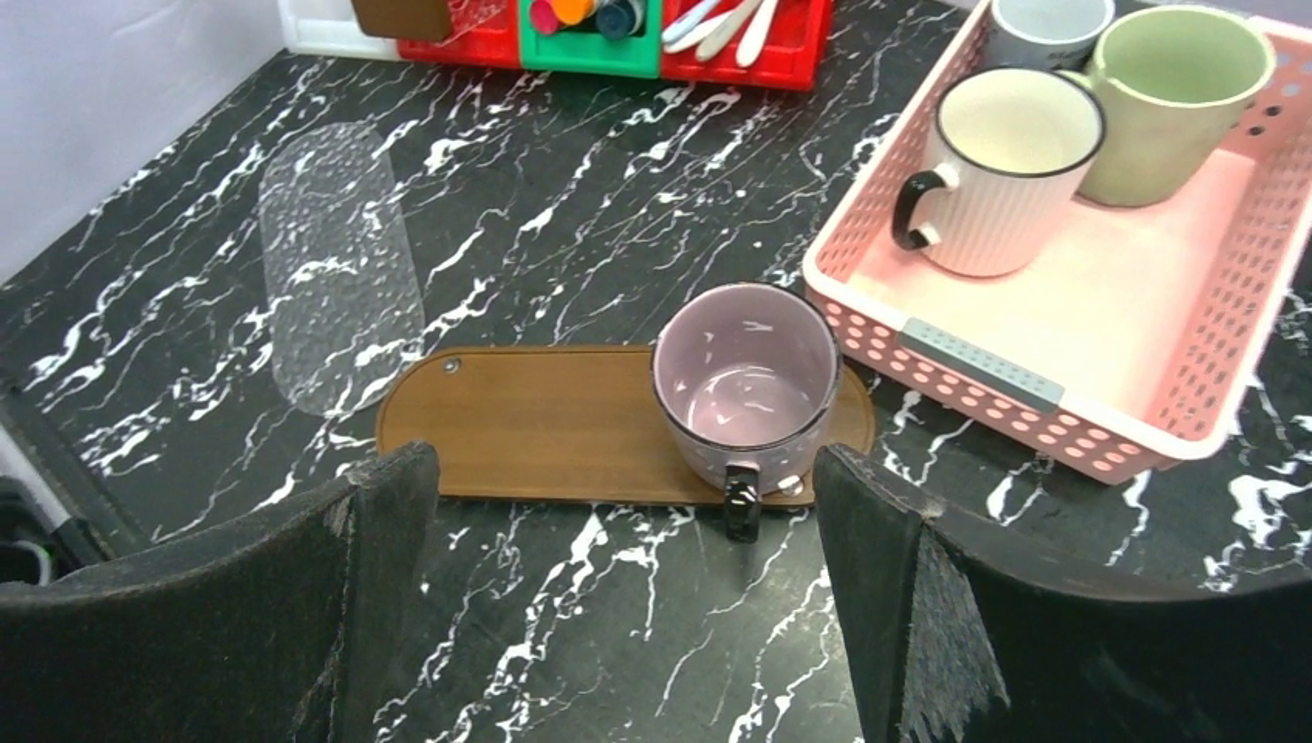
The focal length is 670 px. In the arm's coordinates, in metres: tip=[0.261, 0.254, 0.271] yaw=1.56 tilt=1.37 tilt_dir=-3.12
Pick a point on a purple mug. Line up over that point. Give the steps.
Purple mug: pixel (744, 359)
Going straight down, the gripper lands at: (721, 625)
Offset right in the image ≈ 0.026 m
Offset up in the image ≈ 0.139 m
Image right, in the arm's axes = (cos(yaw), sin(yaw)) = (cos(1.56), sin(1.56)) = (0.011, 1.000)
Image up, in the arm's axes = (-sin(yaw), cos(yaw)) = (-1.000, 0.011)
Move = offset right × image right + offset up × image up = 0.026 × (0.011, 1.000) + 0.139 × (-1.000, 0.011) = (-0.139, 0.028) m
New position = tip + move = (0.261, 0.254) + (-0.139, 0.028) = (0.122, 0.282) m
Distance to move = √((-0.139)² + 0.028²) = 0.142 m
Lined up before the move (within 0.02 m)? 0.142 ≥ 0.02, so no
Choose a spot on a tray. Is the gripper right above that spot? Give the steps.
Tray: pixel (539, 421)
Going straight down, the gripper lands at: (721, 625)
Offset right in the image ≈ -0.103 m
Offset up in the image ≈ 0.120 m
Image right, in the arm's axes = (cos(yaw), sin(yaw)) = (cos(1.56), sin(1.56)) = (0.011, 1.000)
Image up, in the arm's axes = (-sin(yaw), cos(yaw)) = (-1.000, 0.011)
Move = offset right × image right + offset up × image up = -0.103 × (0.011, 1.000) + 0.120 × (-1.000, 0.011) = (-0.121, -0.102) m
New position = tip + move = (0.261, 0.254) + (-0.121, -0.102) = (0.140, 0.152) m
Distance to move = √((-0.121)² + (-0.102)²) = 0.158 m
Lined up (within 0.02 m)? 0.158 ≥ 0.02, so no
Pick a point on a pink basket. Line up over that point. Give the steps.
Pink basket: pixel (1091, 352)
Going straight down, the gripper lands at: (721, 625)
Offset right in the image ≈ 0.234 m
Offset up in the image ≈ 0.148 m
Image right, in the arm's axes = (cos(yaw), sin(yaw)) = (cos(1.56), sin(1.56)) = (0.011, 1.000)
Image up, in the arm's axes = (-sin(yaw), cos(yaw)) = (-1.000, 0.011)
Move = offset right × image right + offset up × image up = 0.234 × (0.011, 1.000) + 0.148 × (-1.000, 0.011) = (-0.145, 0.236) m
New position = tip + move = (0.261, 0.254) + (-0.145, 0.236) = (0.116, 0.490) m
Distance to move = √((-0.145)² + 0.236²) = 0.277 m
Lined up before the move (within 0.02 m)? 0.277 ≥ 0.02, so no
